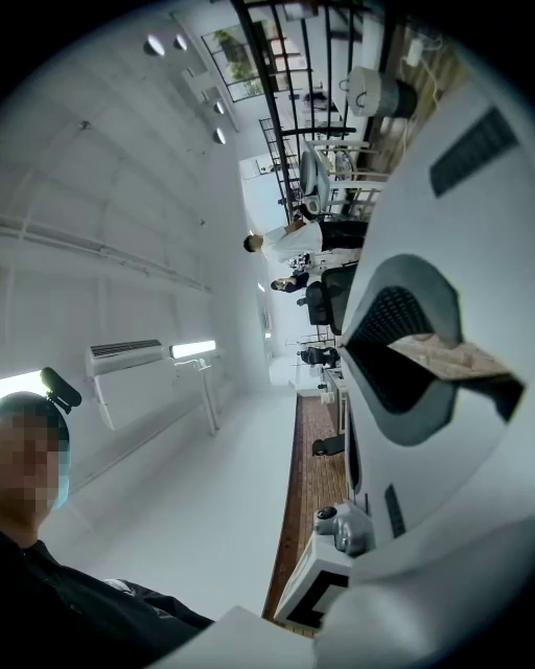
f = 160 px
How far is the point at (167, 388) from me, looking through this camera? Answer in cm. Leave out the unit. 163
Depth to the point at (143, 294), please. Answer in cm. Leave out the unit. 205
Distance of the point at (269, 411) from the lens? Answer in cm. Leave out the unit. 293
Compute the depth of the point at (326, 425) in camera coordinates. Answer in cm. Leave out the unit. 233
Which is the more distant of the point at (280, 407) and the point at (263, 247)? point at (280, 407)
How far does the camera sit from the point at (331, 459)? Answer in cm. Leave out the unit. 159
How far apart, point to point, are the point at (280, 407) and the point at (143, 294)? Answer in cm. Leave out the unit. 318
